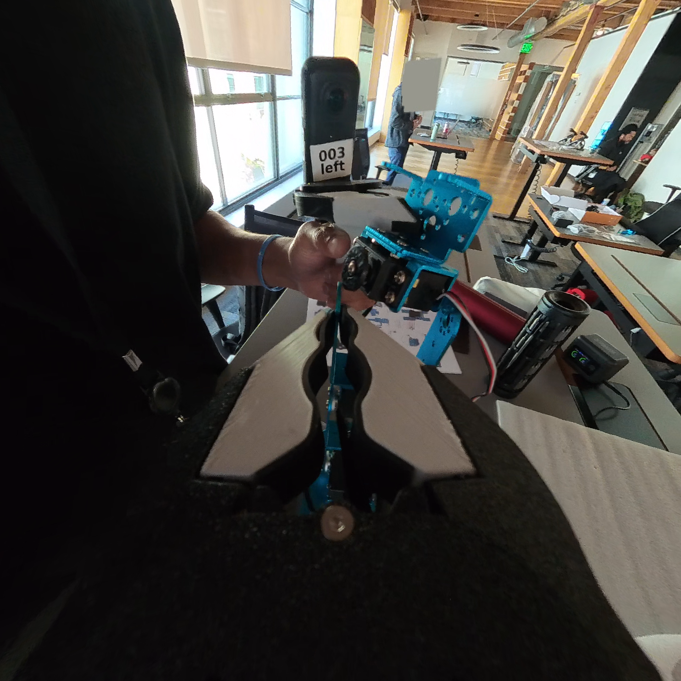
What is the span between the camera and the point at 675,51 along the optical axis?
471.5 centimetres

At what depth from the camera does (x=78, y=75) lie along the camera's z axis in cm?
15.6

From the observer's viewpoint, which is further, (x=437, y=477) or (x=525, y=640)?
(x=437, y=477)

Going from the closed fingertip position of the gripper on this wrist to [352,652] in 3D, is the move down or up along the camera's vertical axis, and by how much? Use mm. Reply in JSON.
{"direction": "down", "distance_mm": 57}

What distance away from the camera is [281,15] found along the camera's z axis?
8.357 feet

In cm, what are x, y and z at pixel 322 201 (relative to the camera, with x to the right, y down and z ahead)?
(-1.2, -9.4, 19.2)

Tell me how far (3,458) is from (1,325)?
86mm

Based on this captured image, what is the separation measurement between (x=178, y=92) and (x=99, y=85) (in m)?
0.096

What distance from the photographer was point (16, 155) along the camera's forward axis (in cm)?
13.0

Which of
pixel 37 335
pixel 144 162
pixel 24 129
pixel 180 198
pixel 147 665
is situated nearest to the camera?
pixel 147 665

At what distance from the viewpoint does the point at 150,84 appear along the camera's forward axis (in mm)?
198

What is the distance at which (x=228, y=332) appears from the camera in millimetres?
1403

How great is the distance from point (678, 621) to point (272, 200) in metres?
3.783

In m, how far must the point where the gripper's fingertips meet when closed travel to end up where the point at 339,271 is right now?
0.110

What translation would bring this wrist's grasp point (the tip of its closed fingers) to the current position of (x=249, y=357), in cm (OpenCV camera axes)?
(-15.6, 4.5, 33.8)

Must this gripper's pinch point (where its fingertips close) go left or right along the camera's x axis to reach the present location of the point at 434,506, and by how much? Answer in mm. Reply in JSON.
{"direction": "right", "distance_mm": 20}

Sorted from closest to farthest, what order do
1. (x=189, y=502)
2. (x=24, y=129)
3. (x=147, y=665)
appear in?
(x=147, y=665), (x=189, y=502), (x=24, y=129)

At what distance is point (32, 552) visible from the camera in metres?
0.219

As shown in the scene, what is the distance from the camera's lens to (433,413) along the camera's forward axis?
0.078 m

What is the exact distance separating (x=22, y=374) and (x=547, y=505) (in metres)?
0.258

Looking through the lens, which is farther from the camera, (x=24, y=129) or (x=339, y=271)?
(x=339, y=271)

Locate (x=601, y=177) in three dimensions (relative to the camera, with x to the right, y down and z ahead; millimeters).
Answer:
(4133, -2591, 4533)

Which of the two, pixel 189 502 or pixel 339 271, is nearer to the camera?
pixel 189 502

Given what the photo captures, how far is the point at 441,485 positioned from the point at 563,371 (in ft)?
2.054

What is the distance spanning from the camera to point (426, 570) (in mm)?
45

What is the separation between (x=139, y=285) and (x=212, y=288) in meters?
1.133

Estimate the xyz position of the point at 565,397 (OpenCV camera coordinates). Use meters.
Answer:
(0.386, 0.098, 0.491)
